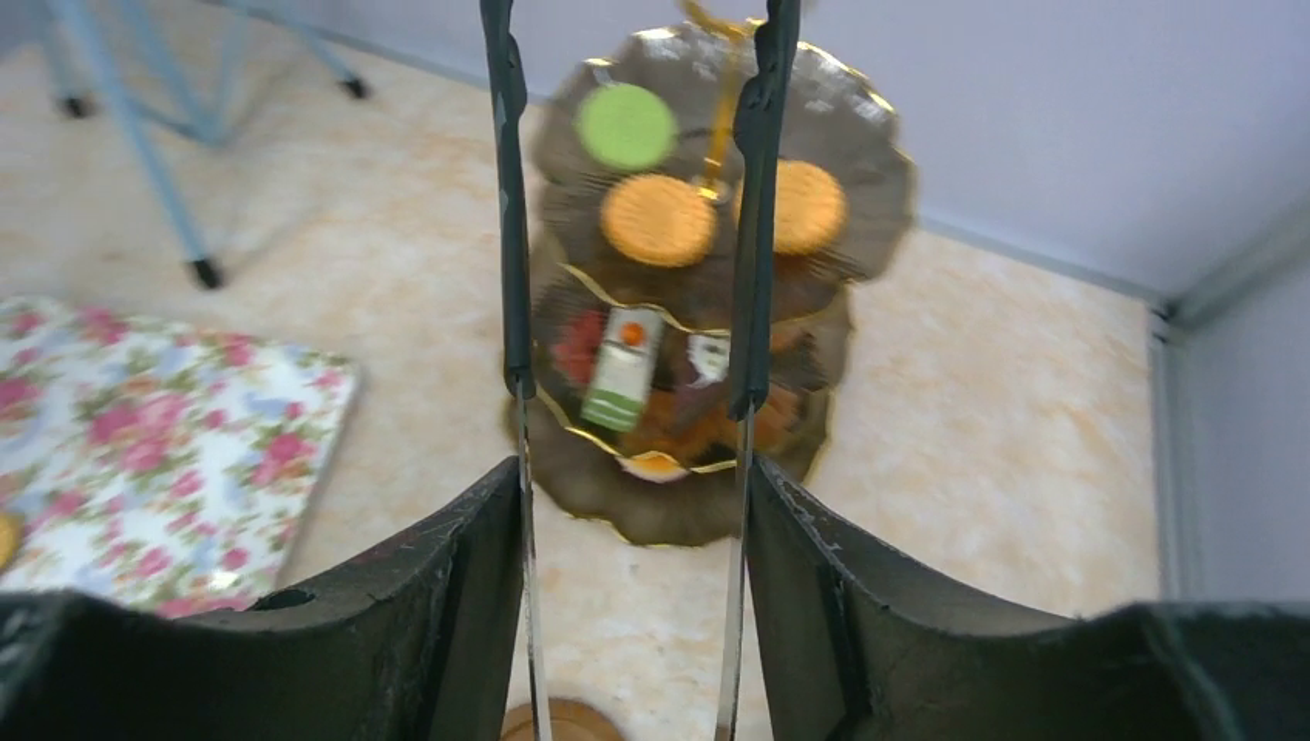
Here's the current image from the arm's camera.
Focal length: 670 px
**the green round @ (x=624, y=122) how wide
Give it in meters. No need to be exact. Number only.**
0.05

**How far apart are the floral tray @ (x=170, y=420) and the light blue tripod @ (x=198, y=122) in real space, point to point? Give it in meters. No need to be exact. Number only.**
0.27

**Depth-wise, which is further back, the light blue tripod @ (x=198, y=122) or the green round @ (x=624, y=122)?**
light blue tripod

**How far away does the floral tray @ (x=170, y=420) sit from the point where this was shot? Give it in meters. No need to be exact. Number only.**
0.48

